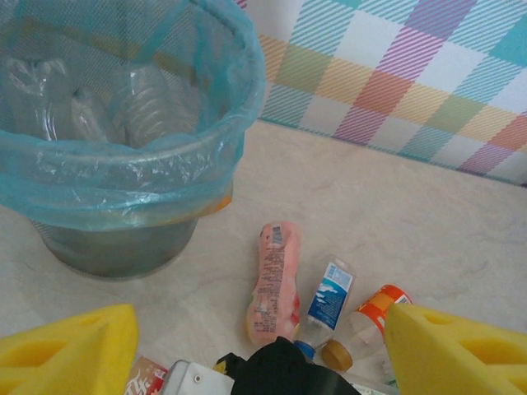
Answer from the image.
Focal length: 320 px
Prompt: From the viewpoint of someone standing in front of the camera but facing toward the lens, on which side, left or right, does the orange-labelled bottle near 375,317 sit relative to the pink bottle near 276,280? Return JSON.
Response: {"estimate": "left"}

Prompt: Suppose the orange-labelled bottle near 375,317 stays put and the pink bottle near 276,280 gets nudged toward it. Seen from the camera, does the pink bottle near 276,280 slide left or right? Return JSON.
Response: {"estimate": "right"}

